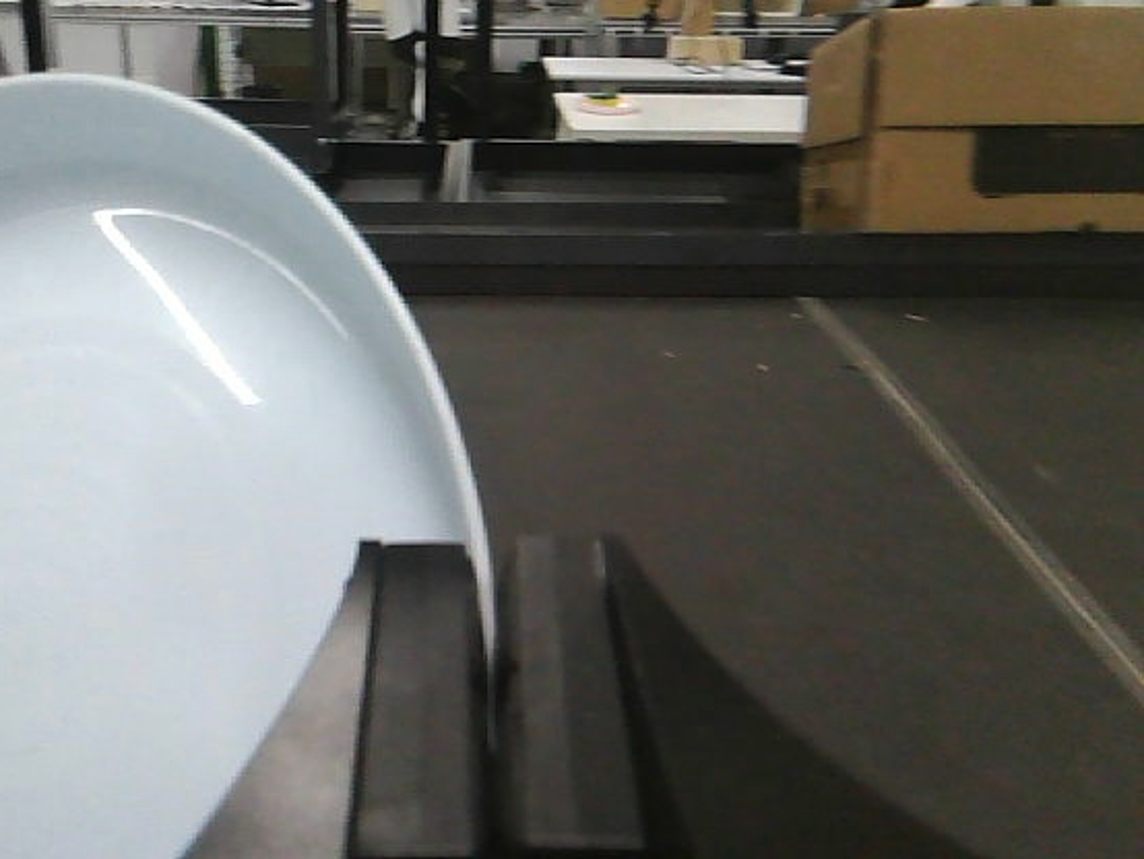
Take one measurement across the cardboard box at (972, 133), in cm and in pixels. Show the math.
Physical span ≈ 25.5 cm
Edge pixels: (972, 9), (972, 230)
Span in the image = 230 − 9 = 221 px
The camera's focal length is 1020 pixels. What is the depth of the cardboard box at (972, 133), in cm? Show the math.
Depth = focal length × physical span ÷ span in the image = 1020 × 25.5 ÷ 221 = 117.7 cm
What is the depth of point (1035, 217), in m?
1.231
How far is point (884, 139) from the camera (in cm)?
121.0
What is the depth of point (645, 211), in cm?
144.9
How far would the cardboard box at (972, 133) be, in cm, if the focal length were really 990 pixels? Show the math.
Depth = focal length × physical span ÷ span in the image = 990 × 25.5 ÷ 221 = 114.2 cm
